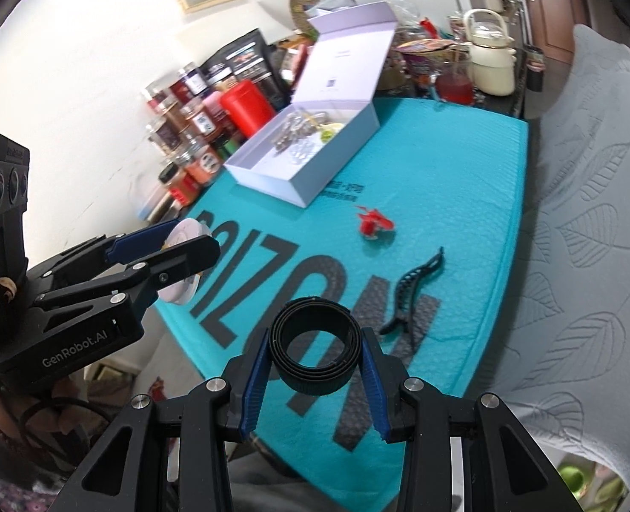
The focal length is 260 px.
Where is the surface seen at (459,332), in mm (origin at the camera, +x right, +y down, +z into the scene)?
(138, 72, 215)

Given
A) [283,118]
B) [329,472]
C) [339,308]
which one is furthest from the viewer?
[283,118]

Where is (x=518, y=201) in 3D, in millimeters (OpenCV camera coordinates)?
(249, -69, 245)

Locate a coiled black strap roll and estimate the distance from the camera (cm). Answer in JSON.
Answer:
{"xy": [314, 345], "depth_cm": 27.4}

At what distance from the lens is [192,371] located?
0.68 meters

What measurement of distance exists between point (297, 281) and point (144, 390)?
2.689 ft

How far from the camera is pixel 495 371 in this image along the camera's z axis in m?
0.28

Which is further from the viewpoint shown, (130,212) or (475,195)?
(130,212)

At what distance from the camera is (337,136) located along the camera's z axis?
38.5 centimetres

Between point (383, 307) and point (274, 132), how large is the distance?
462 millimetres

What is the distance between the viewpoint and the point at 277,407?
0.795 ft

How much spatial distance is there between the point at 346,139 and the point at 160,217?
1.844ft

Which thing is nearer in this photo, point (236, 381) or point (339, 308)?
point (236, 381)

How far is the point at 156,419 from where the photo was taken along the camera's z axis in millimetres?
60

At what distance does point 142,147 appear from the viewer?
596 mm

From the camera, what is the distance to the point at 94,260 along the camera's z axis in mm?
130

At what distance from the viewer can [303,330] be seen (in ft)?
0.42

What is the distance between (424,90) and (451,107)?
0.494 feet
